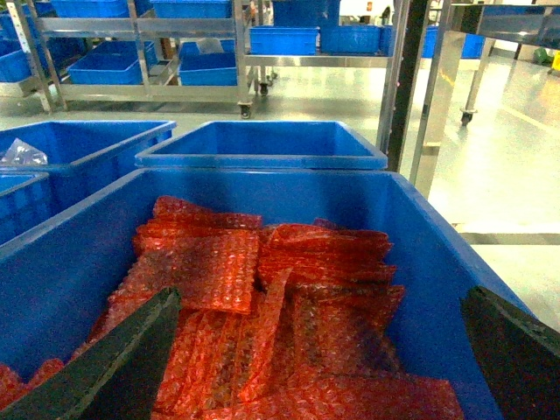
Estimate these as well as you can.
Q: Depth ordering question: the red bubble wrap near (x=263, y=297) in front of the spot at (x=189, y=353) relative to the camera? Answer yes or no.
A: no
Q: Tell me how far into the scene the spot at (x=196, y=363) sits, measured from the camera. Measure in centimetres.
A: 26.3
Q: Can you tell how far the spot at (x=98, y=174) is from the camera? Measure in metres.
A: 0.557
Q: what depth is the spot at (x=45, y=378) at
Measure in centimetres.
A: 25.2
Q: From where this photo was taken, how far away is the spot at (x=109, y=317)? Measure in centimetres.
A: 32.2
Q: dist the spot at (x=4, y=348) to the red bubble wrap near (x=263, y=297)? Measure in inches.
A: 7.9
